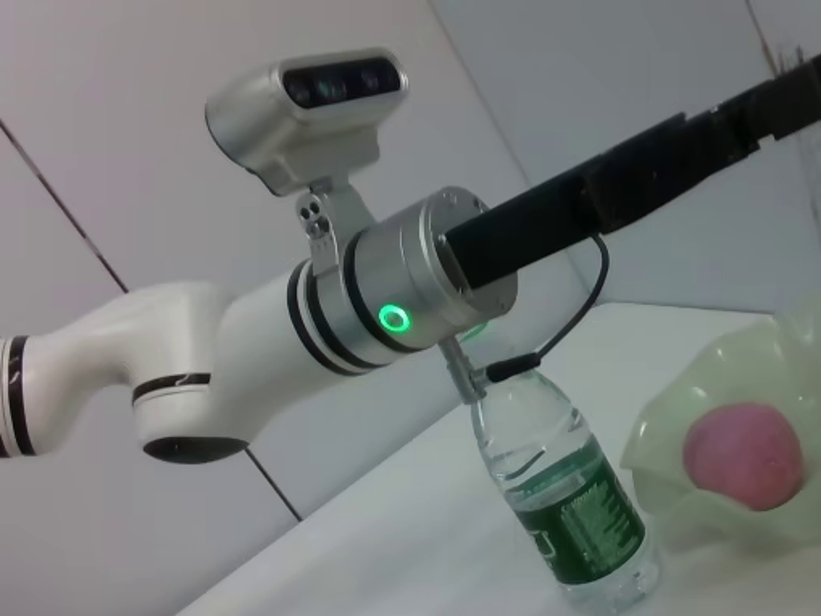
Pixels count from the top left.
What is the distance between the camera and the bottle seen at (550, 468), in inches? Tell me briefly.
The bottle seen at (550, 468) has a depth from the camera of 20 in.
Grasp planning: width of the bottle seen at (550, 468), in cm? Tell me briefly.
Width-wise, the bottle seen at (550, 468) comes in at 6 cm.
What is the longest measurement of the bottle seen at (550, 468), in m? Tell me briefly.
The longest visible dimension of the bottle seen at (550, 468) is 0.14 m.
